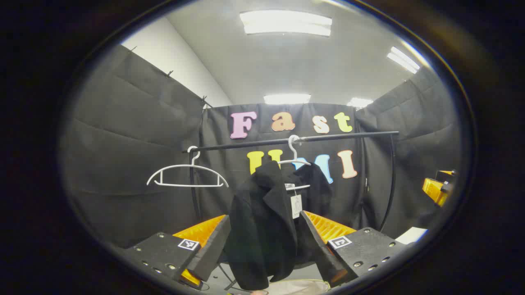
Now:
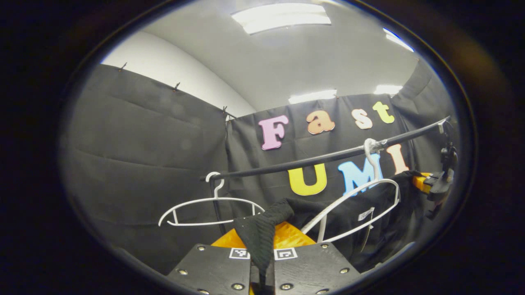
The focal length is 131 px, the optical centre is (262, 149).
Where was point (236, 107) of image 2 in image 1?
[216, 99]
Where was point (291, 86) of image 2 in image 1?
[270, 85]
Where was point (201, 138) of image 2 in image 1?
[180, 122]
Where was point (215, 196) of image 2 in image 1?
[192, 164]
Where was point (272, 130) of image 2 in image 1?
[241, 123]
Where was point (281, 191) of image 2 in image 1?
[242, 175]
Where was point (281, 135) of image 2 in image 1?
[248, 128]
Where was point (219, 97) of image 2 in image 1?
[203, 88]
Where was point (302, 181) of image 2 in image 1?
hidden
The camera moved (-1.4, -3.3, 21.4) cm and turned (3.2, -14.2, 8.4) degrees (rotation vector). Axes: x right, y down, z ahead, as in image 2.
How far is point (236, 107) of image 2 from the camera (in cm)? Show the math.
Match in image 1: (216, 99)
Lens distortion: too large to triangulate
Estimated depth ≈ 244.3 cm
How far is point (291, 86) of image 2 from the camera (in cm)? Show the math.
Match in image 1: (270, 85)
Lens distortion: too large to triangulate
Estimated depth ≈ 255.4 cm
